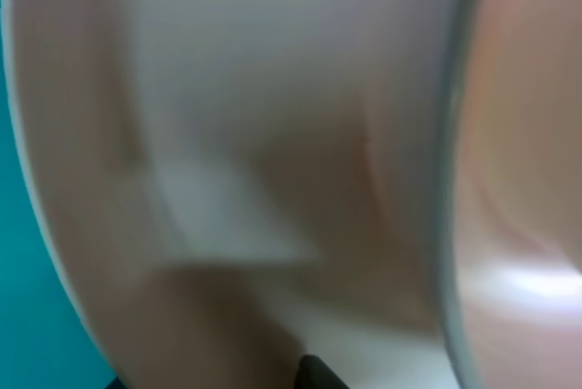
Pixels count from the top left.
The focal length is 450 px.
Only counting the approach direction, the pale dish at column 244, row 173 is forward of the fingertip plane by 0.012 m.
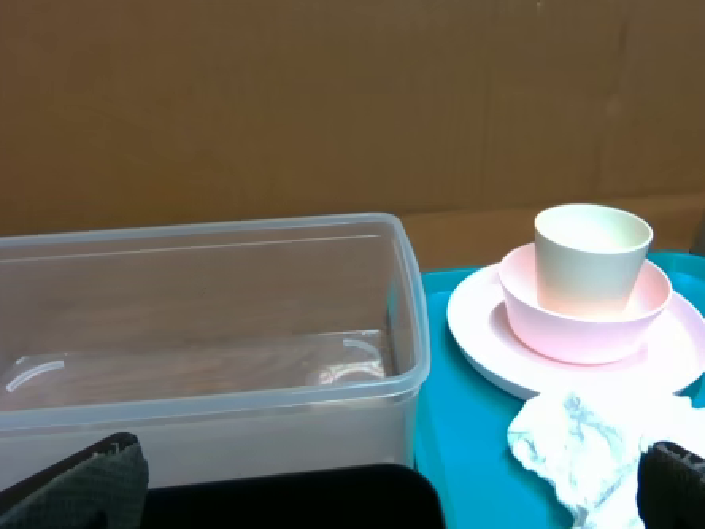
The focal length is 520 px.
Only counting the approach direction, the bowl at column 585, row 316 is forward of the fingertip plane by 0.229 m.
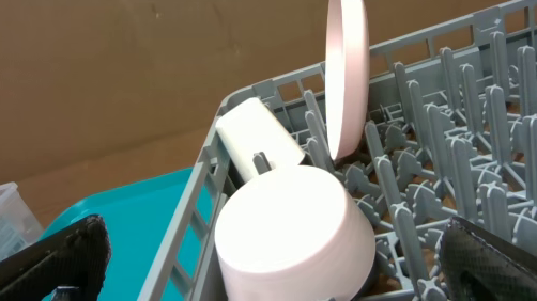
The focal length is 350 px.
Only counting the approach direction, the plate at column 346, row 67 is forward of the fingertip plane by 0.188 m.
